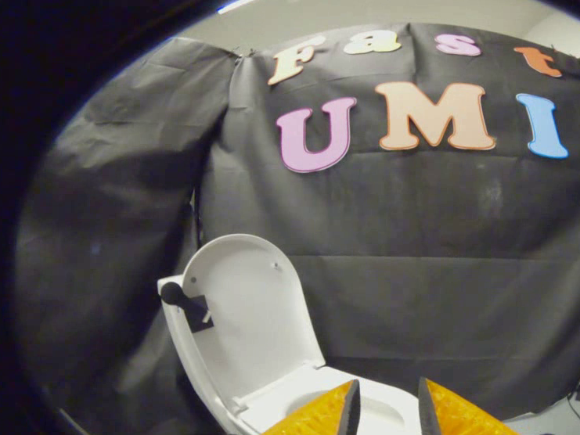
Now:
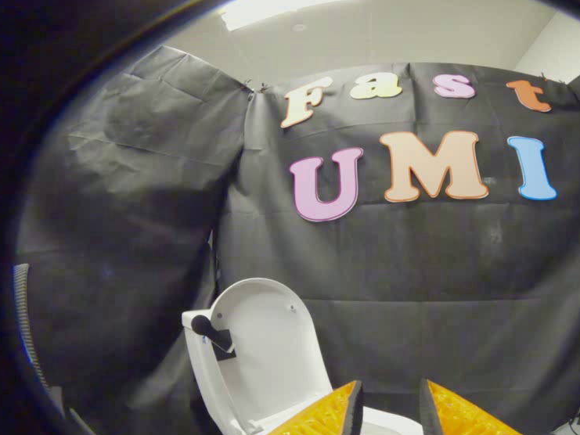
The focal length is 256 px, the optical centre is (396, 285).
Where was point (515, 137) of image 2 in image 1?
[524, 94]
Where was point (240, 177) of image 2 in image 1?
[224, 135]
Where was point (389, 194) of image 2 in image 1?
[385, 141]
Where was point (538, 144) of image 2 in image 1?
[548, 104]
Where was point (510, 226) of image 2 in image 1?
[518, 181]
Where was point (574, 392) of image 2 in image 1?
[574, 365]
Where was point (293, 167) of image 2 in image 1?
[280, 120]
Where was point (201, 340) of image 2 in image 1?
[175, 311]
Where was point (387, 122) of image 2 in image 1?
[383, 73]
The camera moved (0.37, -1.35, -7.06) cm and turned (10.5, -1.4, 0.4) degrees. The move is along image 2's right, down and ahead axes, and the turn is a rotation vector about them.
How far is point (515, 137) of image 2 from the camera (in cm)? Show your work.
Match in image 1: (524, 94)
Lens distortion: too large to triangulate
Depth by eye ≈ 70.1 cm
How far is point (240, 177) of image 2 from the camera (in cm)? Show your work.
Match in image 1: (224, 135)
Lens distortion: too large to triangulate
Depth by eye ≈ 85.4 cm
